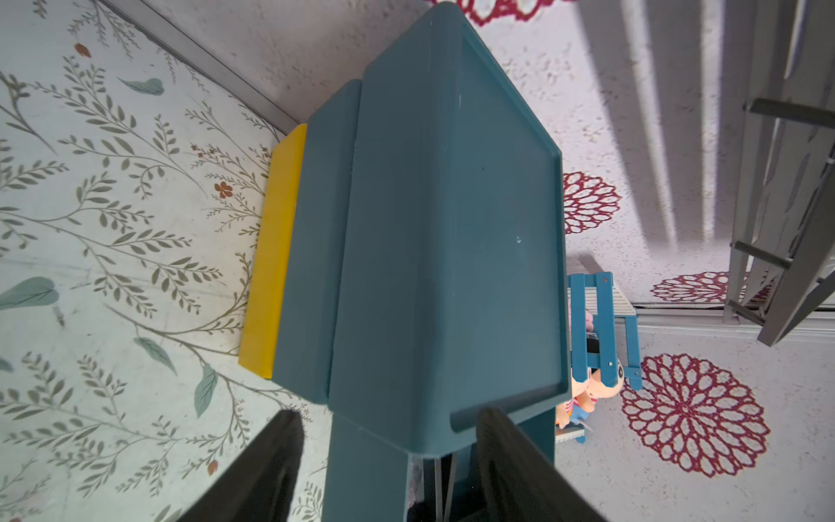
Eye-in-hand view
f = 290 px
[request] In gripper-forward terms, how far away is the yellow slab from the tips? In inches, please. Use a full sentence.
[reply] The along-axis distance from the fingertips to the yellow slab works out to 4.1in.
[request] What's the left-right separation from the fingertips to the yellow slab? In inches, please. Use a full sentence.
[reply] Measured sideways from the fingers, the position of the yellow slab is 4.2in to the left.
